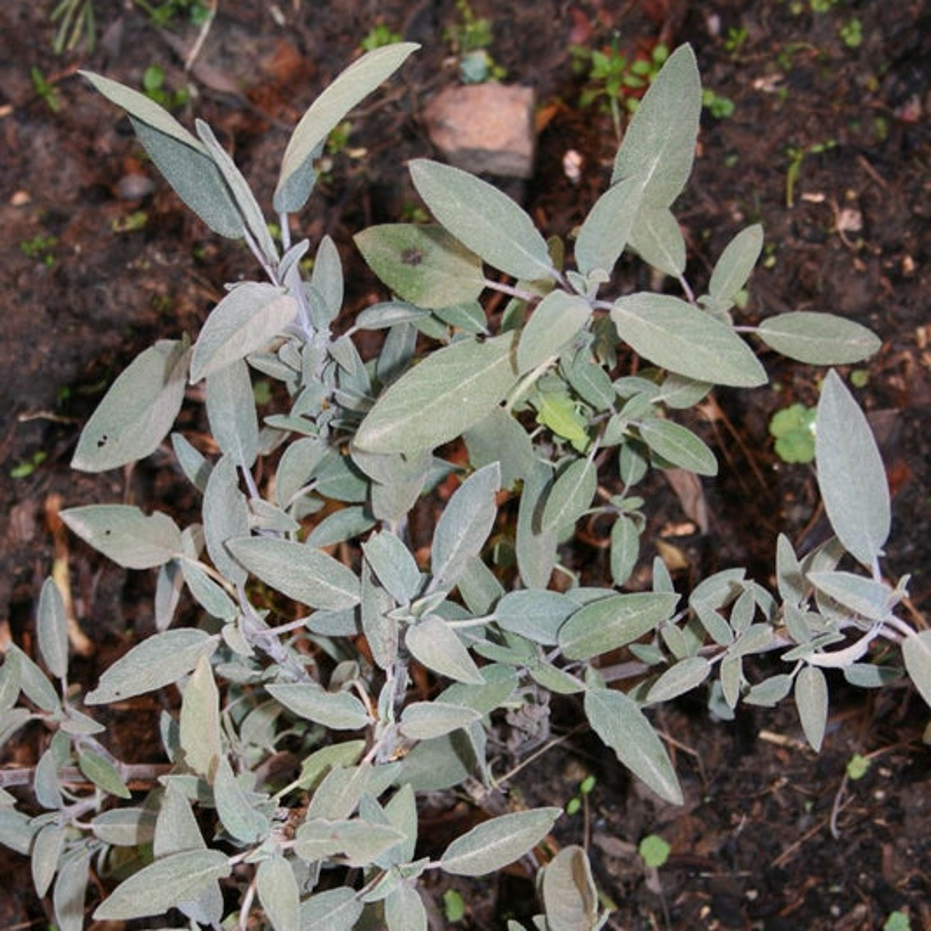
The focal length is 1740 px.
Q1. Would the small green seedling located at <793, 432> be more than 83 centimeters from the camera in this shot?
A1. nope

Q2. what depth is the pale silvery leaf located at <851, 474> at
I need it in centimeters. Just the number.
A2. 44.7

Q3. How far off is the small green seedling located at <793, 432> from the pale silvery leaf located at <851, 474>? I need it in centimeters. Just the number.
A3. 19.9

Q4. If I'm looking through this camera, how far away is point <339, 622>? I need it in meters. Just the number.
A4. 0.489

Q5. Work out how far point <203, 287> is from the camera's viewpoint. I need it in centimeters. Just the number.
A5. 70.2

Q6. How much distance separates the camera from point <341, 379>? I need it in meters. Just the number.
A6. 0.477

